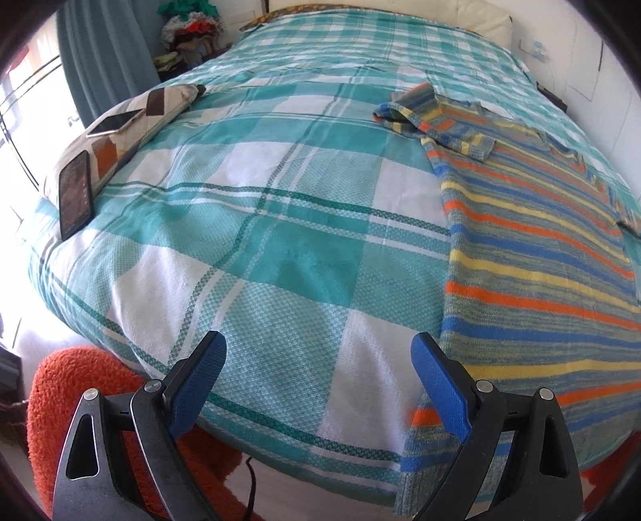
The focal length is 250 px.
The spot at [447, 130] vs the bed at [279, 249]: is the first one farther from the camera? Yep
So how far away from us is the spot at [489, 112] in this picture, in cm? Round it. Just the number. 31
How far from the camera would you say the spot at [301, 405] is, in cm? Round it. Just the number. 11
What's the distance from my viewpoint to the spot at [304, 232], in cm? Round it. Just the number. 18
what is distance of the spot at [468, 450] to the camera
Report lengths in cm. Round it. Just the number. 4
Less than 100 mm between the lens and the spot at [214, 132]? Nope
